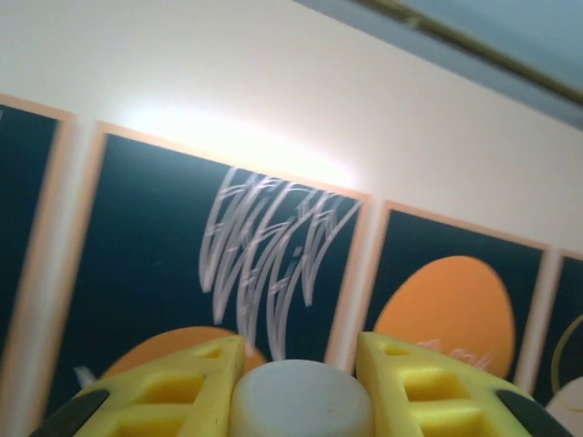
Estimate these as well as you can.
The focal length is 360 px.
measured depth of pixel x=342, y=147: 45.7 cm
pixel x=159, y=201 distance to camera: 38.8 cm
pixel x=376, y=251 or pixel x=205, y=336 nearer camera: Pixel x=205, y=336
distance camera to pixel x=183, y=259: 40.1 cm
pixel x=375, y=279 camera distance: 48.3 cm
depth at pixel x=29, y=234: 35.1 cm
